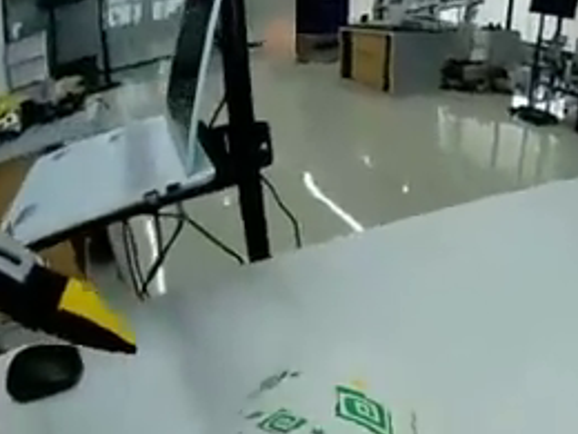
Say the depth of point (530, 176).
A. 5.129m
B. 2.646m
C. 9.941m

B

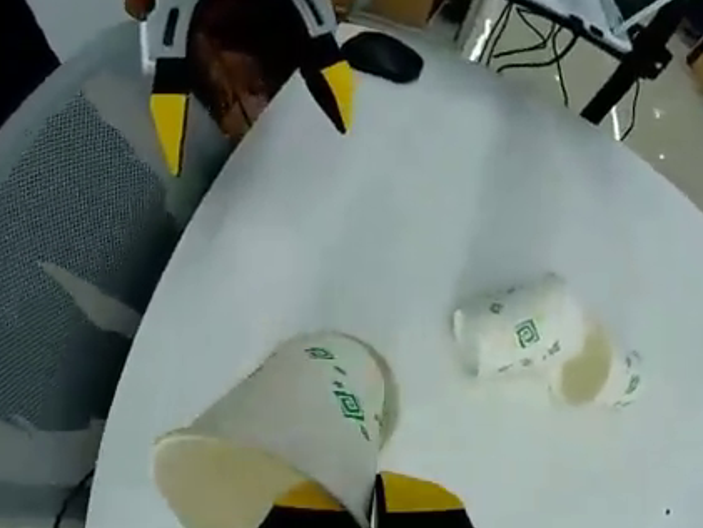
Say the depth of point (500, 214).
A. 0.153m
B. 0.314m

B

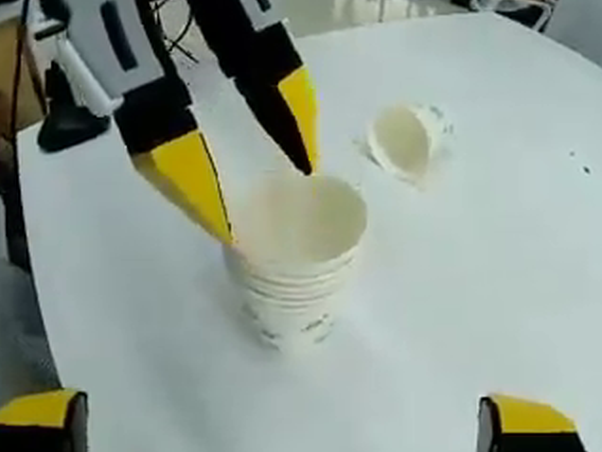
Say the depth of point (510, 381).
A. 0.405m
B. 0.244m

B

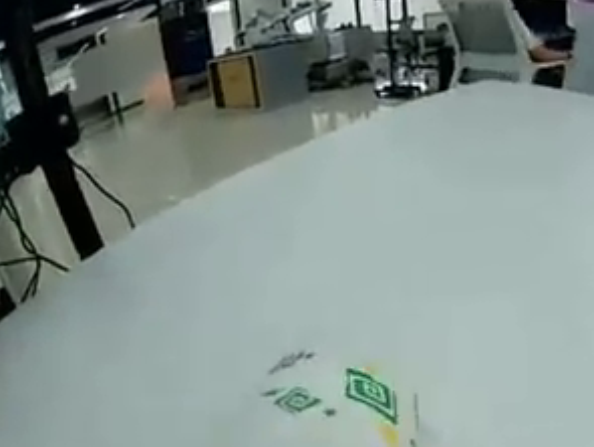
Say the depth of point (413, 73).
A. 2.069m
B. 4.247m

B

